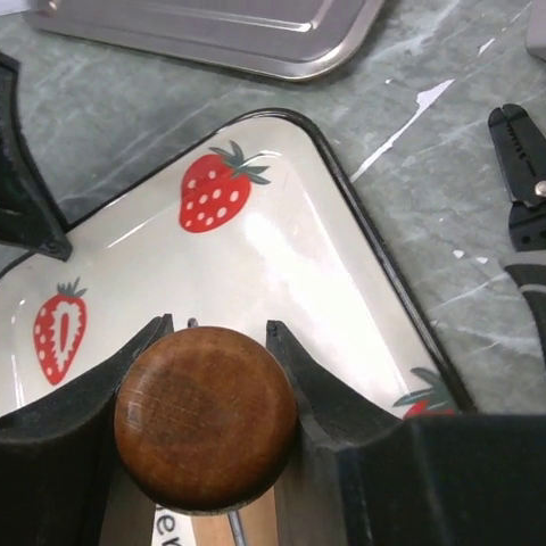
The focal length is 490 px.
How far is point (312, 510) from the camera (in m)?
0.07
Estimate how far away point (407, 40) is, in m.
0.28
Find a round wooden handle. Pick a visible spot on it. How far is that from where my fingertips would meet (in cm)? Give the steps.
Where the fingertips would meet: pixel (219, 333), depth ≈ 14.9 cm
Round wooden handle: pixel (204, 400), depth ≈ 7.8 cm
Forward = object depth - fingertip depth = 7.8 - 14.9 = -7.1 cm
Right of the fingertips ≈ 0.0 cm
Down from the fingertips ≈ 0.2 cm
Total distance = sqrt(forward^2 + right^2 + down^2) = sqrt((-7.1)^2 + 0.0^2 + 0.2^2) = 7.1 cm
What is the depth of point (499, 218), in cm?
22.8
